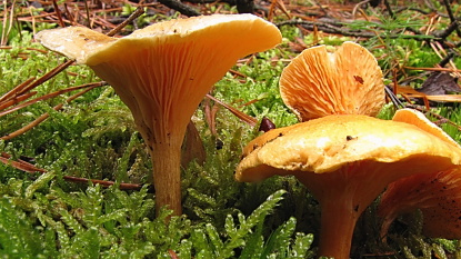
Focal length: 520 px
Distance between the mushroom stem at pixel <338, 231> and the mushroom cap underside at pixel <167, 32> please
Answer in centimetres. 5.8 centimetres
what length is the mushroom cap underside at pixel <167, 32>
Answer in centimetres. 4.5 centimetres
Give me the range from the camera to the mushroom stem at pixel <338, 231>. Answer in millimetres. 119 millimetres
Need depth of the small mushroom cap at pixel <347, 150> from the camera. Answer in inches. 3.8 inches
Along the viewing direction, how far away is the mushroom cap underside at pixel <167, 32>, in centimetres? 9.4 centimetres
